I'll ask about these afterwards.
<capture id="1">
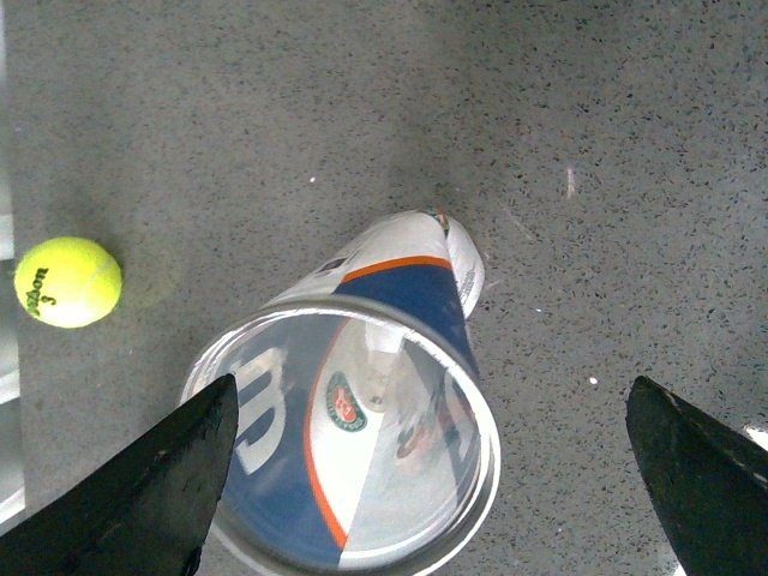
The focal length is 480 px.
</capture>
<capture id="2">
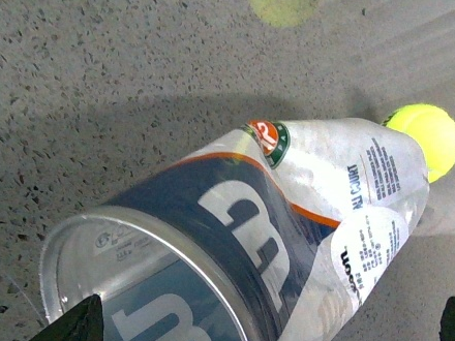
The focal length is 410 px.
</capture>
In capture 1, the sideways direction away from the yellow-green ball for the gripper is right.
